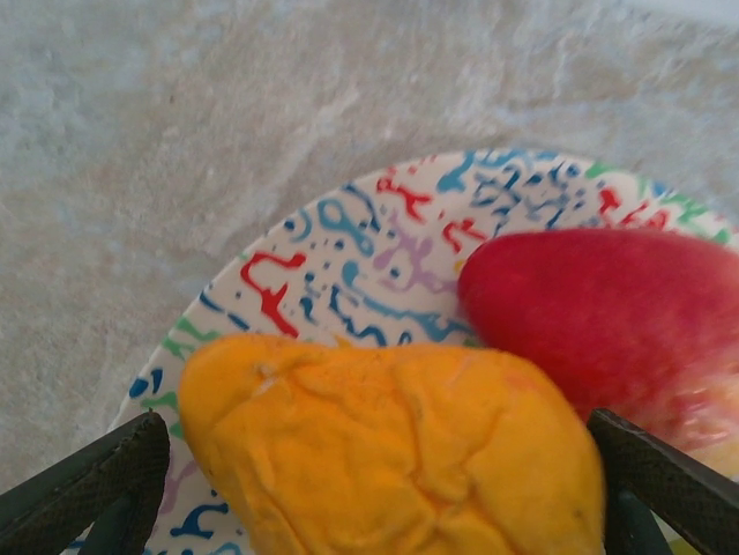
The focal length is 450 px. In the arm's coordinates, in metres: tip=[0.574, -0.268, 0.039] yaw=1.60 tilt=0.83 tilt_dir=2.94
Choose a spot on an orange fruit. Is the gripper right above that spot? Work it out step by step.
Orange fruit: at (393, 463)
Where the gripper would land: (374, 435)
Offset right in the picture: about -0.005 m (measured parallel to the ground, though from here the point appears right of the landing spot)
Offset up in the picture: about -0.004 m
Picture right, in the arm's axes = (cos(yaw), sin(yaw)) = (cos(1.60), sin(1.60)) = (-0.029, 1.000)
Picture up, in the arm's axes = (-sin(yaw), cos(yaw)) = (-1.000, -0.029)
Move = offset right * picture right + offset up * picture up = -0.005 * (-0.029, 1.000) + (-0.004) * (-1.000, -0.029) = (0.004, -0.005) m
Target = tip + move = (0.574, -0.268) + (0.004, -0.005) = (0.578, -0.273) m
Distance to move = sqrt(0.004^2 + (-0.005)^2) = 0.006 m
Lined up (within 0.02 m)? 0.006 < 0.02, so yes
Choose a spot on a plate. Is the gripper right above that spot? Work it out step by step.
Plate: at (346, 249)
Where the gripper would land: (374, 435)
Offset right in the picture: about -0.002 m
Offset up in the picture: about 0.051 m
Picture right, in the arm's axes = (cos(yaw), sin(yaw)) = (cos(1.60), sin(1.60)) = (-0.029, 1.000)
Picture up, in the arm's axes = (-sin(yaw), cos(yaw)) = (-1.000, -0.029)
Move = offset right * picture right + offset up * picture up = -0.002 * (-0.029, 1.000) + 0.051 * (-1.000, -0.029) = (-0.051, -0.003) m
Target = tip + move = (0.574, -0.268) + (-0.051, -0.003) = (0.523, -0.271) m
Distance to move = sqrt((-0.051)^2 + (-0.003)^2) = 0.051 m
Lined up (within 0.02 m)? 0.051 >= 0.02, so no
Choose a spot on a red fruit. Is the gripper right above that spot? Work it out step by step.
Red fruit: at (601, 318)
Where the gripper would land: (374, 435)
Offset right in the picture: about 0.048 m
Offset up in the picture: about 0.024 m
Picture right, in the arm's axes = (cos(yaw), sin(yaw)) = (cos(1.60), sin(1.60)) = (-0.029, 1.000)
Picture up, in the arm's axes = (-sin(yaw), cos(yaw)) = (-1.000, -0.029)
Move = offset right * picture right + offset up * picture up = 0.048 * (-0.029, 1.000) + 0.024 * (-1.000, -0.029) = (-0.025, 0.047) m
Target = tip + move = (0.574, -0.268) + (-0.025, 0.047) = (0.549, -0.221) m
Distance to move = sqrt((-0.025)^2 + 0.047^2) = 0.053 m
Lined up (within 0.02 m)? 0.053 >= 0.02, so no
